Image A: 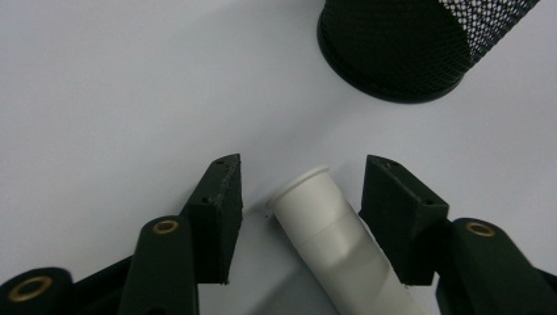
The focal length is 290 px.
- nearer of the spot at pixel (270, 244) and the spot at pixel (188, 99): spot at pixel (270, 244)
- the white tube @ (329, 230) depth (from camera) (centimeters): 9.2
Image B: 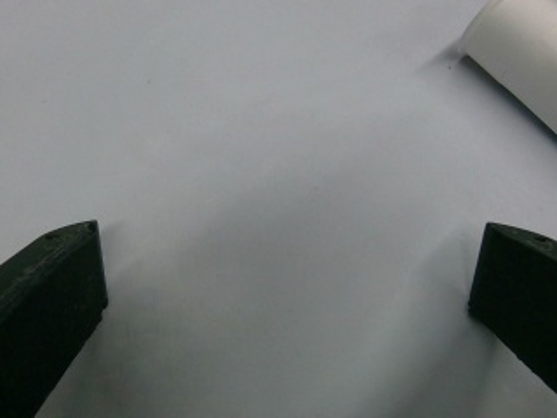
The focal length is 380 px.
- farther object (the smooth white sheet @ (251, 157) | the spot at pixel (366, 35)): spot at pixel (366, 35)
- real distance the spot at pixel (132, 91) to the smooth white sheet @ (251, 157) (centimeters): 4.9
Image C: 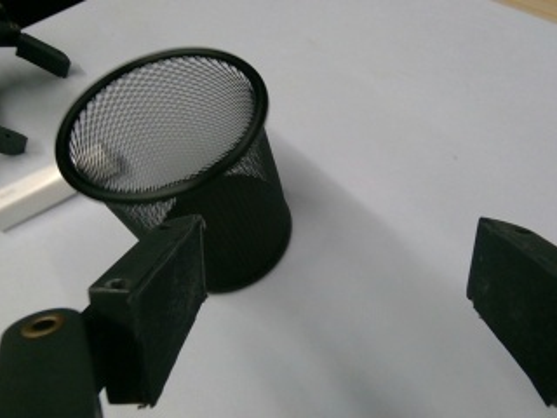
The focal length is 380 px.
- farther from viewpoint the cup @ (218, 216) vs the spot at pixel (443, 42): spot at pixel (443, 42)
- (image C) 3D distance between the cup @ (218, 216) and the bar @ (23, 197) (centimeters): 17.2
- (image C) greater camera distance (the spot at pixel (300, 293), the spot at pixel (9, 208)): spot at pixel (9, 208)
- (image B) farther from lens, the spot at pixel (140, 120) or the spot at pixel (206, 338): spot at pixel (140, 120)
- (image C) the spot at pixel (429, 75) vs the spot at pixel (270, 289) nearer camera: spot at pixel (270, 289)
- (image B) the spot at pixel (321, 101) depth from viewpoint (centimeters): 12.6
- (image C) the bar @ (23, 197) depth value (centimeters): 25.6
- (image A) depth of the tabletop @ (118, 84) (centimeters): 13.3
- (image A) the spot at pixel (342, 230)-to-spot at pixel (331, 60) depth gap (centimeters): 5.3
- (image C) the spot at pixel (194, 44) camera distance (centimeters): 35.5
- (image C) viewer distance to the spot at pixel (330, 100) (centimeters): 28.9
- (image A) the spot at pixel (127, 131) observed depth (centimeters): 12.3
